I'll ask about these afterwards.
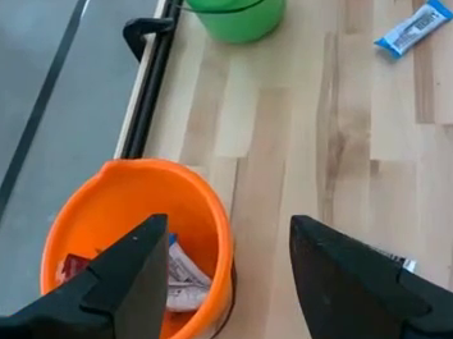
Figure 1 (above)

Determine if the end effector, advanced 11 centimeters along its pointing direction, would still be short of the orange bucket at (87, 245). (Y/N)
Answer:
Y
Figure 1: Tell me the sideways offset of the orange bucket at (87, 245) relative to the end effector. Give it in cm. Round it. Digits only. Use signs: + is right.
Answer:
-11
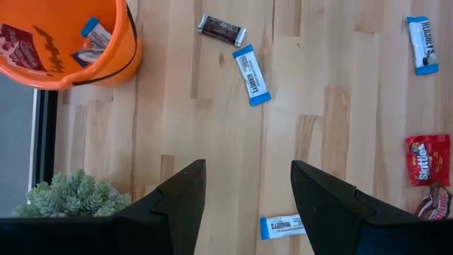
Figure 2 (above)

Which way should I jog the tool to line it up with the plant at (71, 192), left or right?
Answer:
left
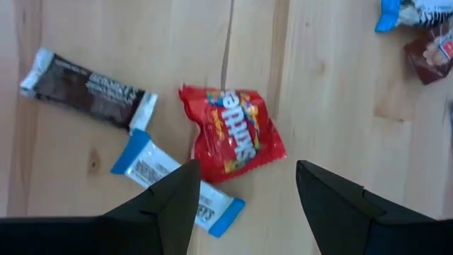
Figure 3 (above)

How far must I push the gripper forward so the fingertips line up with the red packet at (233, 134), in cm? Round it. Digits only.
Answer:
4
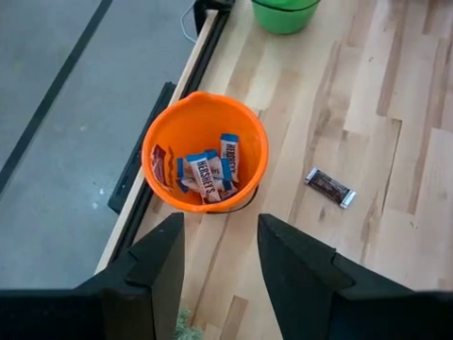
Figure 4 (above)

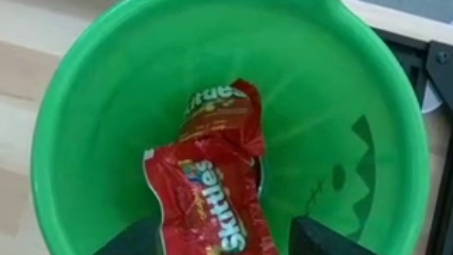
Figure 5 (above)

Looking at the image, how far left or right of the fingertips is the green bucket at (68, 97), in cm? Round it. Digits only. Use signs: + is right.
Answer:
-6
